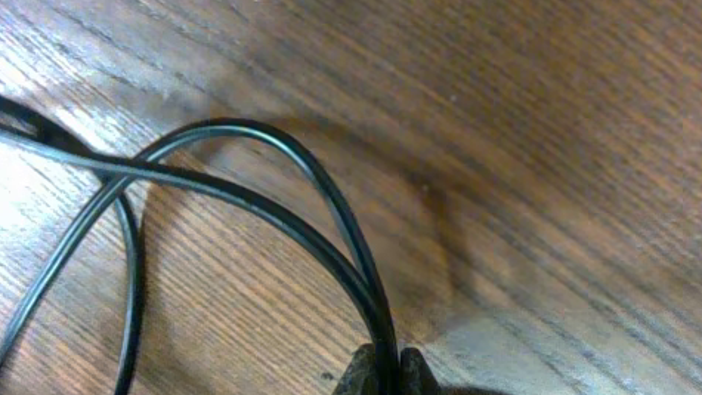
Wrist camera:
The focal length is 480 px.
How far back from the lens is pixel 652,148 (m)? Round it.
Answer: Roughly 0.08 metres.
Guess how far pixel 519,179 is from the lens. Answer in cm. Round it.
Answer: Roughly 9 centimetres.
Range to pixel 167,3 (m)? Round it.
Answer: Roughly 0.10 metres.
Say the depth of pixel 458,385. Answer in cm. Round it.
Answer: Roughly 10 centimetres.
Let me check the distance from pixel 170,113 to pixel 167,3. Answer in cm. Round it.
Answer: Roughly 2 centimetres.
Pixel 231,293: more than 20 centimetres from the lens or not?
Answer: No.
